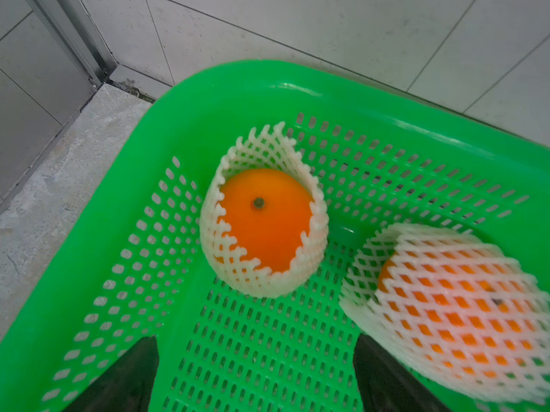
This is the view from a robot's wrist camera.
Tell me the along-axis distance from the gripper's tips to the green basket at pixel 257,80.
8.0 cm
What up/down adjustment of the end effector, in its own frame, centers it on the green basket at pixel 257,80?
up by 8.7 cm
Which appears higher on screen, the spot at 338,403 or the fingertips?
the fingertips
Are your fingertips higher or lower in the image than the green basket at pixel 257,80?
lower
